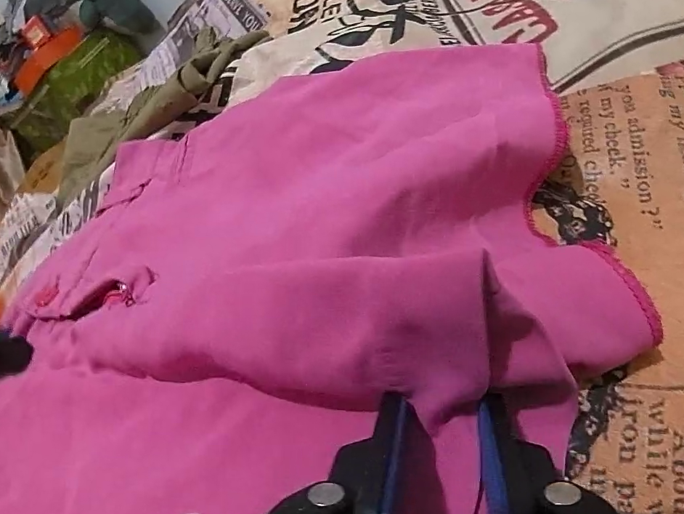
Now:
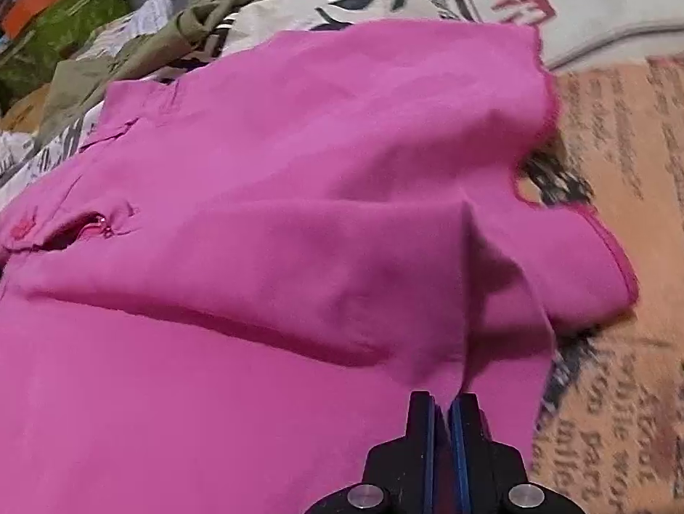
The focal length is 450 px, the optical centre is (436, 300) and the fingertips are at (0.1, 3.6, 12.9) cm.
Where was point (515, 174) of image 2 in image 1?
[529, 208]
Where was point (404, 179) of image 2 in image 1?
[416, 224]
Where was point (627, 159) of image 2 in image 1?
[644, 183]
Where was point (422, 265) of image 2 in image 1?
[441, 318]
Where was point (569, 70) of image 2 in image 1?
[577, 89]
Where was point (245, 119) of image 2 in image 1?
[254, 173]
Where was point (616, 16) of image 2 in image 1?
[620, 22]
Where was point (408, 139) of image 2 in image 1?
[417, 180]
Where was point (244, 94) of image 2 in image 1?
[251, 146]
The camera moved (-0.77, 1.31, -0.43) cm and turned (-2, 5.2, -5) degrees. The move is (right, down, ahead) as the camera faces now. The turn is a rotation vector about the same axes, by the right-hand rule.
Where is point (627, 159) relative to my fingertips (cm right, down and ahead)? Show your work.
In image 1: (644, 183)
Lens distortion: too large to triangulate
Estimated depth ≈ 17.8 cm
Right of the camera ≈ 8.4 cm
Down from the camera ≈ -6.2 cm
Offset = (right, down, depth) - fingertips = (8.4, -6.2, 17.8) - (0.1, 3.6, 12.9) = (8.3, -9.8, 4.9) cm
Between the fingers? no
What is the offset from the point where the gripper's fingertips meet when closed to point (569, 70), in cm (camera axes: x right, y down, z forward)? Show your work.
In image 1: (577, 89)
Lens distortion: too large to triangulate
Estimated depth ≈ 21.8 cm
Right of the camera ≈ 7.4 cm
Down from the camera ≈ -12.7 cm
Offset = (right, down, depth) - fingertips = (7.4, -12.7, 21.8) - (0.1, 3.6, 12.9) = (7.3, -16.3, 8.9) cm
Between the fingers? no
